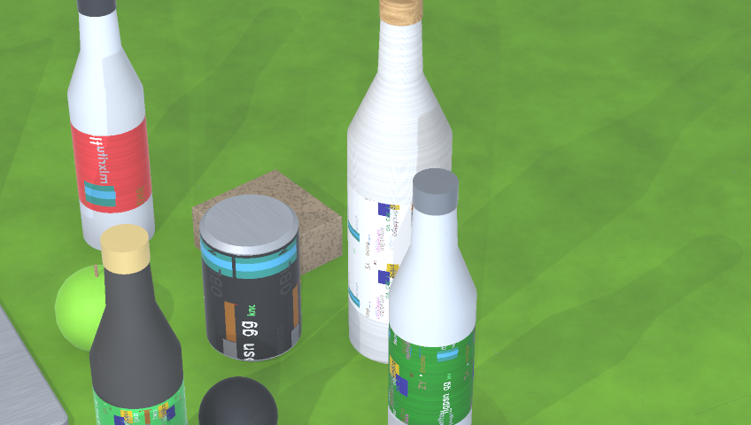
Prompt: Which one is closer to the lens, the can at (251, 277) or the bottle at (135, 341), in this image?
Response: bottle

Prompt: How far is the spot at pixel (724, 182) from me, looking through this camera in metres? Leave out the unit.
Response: 1.61

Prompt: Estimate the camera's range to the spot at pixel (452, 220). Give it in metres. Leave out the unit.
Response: 1.22

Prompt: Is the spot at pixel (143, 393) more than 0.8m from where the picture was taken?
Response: yes

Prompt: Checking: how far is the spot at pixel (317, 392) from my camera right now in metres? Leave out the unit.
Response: 1.39

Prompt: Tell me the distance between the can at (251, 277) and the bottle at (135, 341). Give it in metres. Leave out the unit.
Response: 0.20

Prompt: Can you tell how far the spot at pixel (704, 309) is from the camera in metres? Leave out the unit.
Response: 1.47

